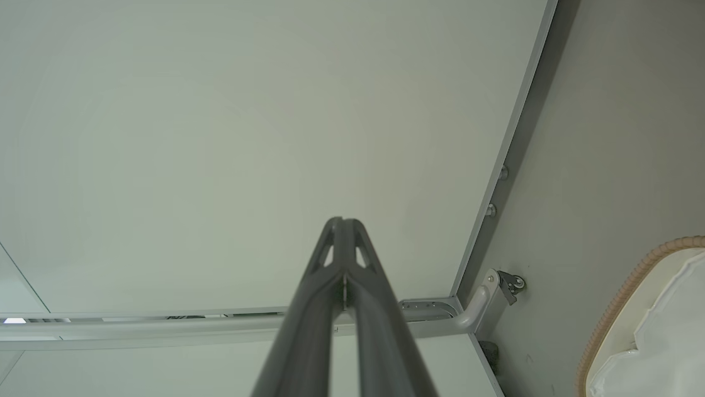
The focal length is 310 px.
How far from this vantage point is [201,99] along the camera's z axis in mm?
551

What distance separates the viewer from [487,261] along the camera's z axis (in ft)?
2.877

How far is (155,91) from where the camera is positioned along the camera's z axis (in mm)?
530

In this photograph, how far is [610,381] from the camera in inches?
15.11

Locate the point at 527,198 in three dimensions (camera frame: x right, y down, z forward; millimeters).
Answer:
(395, 1, 716)

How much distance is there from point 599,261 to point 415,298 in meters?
0.490

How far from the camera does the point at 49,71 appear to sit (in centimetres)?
48.0

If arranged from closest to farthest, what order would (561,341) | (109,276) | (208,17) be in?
(208,17)
(561,341)
(109,276)

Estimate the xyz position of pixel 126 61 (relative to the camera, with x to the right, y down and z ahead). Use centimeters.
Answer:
(-38.7, -23.5, 49.7)

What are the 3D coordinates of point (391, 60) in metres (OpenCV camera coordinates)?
(0.070, -0.249, 0.560)

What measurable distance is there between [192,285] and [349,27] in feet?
2.357

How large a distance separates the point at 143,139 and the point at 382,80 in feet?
1.547

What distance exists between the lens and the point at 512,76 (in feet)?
1.972

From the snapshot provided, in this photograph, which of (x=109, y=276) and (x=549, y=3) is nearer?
(x=549, y=3)

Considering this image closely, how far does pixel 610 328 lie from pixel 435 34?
50.1cm

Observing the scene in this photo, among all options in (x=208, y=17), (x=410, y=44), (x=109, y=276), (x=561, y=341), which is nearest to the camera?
(x=208, y=17)

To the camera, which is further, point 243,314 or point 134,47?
point 243,314

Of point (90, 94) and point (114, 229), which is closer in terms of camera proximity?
point (90, 94)

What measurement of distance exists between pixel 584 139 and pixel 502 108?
15.2 centimetres

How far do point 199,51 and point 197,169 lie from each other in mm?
229

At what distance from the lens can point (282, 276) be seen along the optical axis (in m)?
0.806

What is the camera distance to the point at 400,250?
0.812 m

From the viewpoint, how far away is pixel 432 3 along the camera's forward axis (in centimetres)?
51.9
